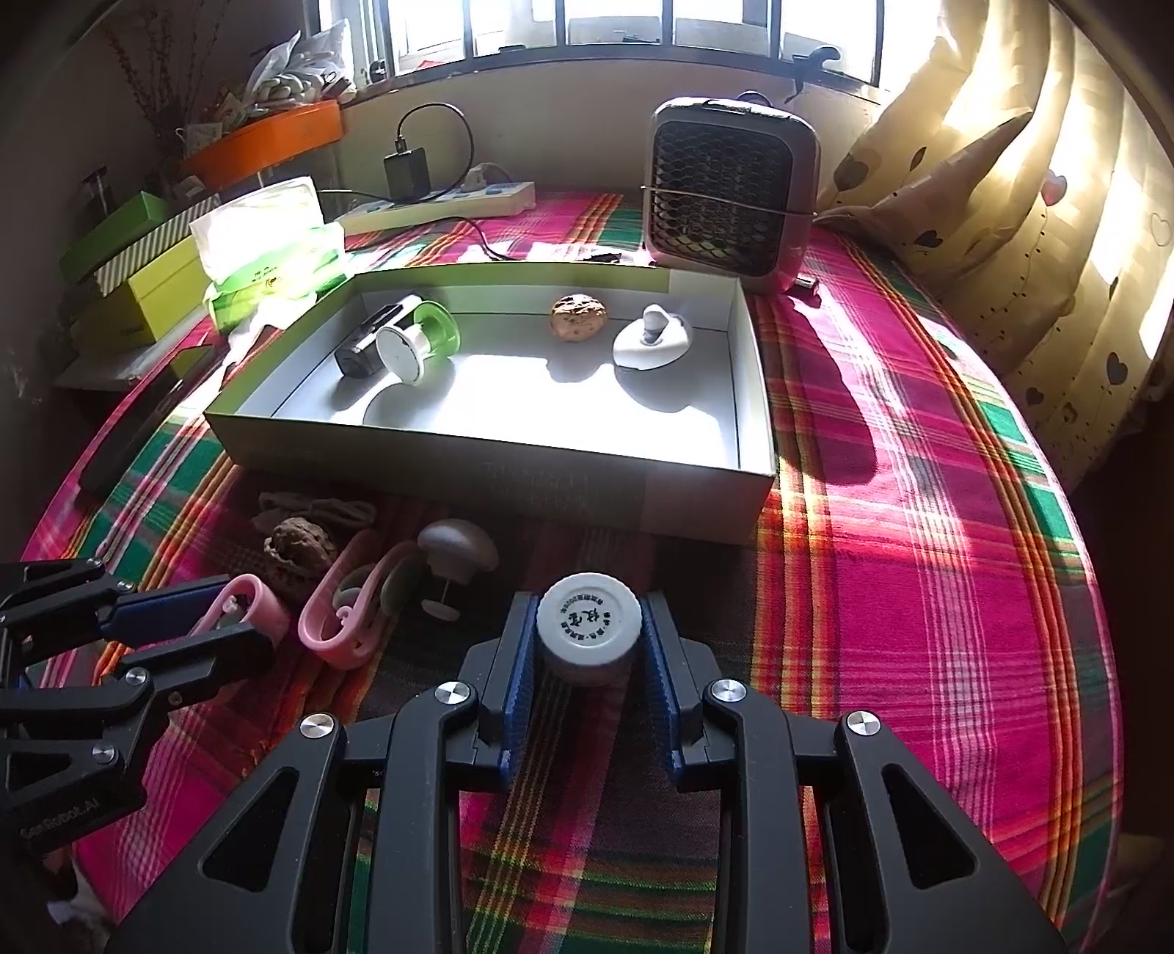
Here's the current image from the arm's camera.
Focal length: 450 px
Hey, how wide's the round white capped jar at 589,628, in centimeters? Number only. 2.6
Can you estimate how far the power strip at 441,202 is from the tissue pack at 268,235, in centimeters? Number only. 20.1
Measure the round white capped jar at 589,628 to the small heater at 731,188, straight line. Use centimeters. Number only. 26.6
